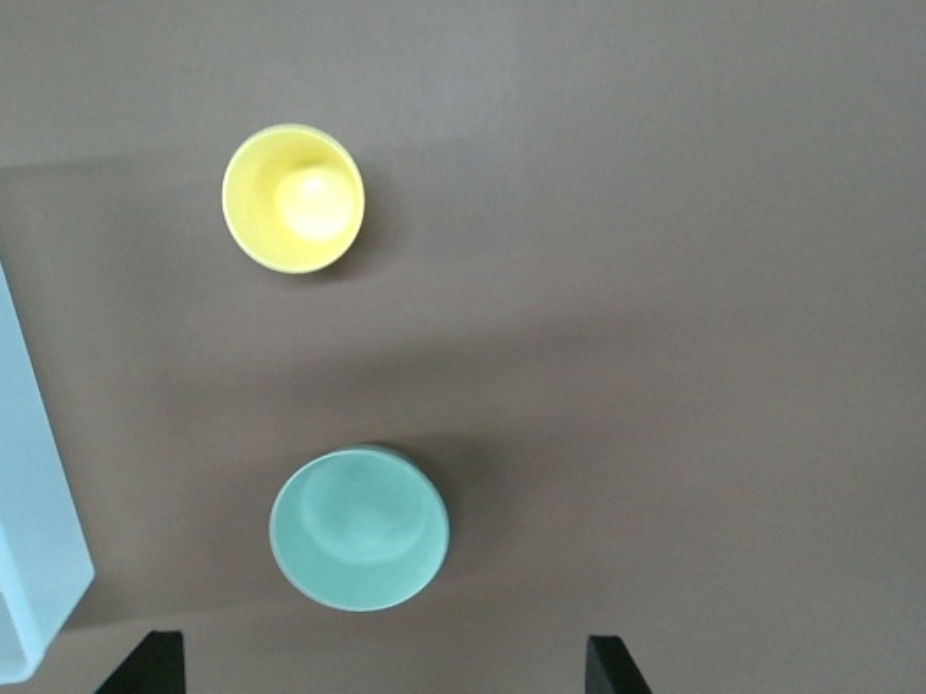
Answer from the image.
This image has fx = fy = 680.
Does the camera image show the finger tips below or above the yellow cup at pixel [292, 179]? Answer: below
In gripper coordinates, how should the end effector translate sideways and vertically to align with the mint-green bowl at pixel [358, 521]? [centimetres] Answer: left: 4.5 cm and down: 6.8 cm
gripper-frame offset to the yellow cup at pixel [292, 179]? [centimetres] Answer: left: 7.9 cm, up: 17.2 cm and forward: 28.2 cm
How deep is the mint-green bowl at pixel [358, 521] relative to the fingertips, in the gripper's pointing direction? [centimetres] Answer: 34.4 cm
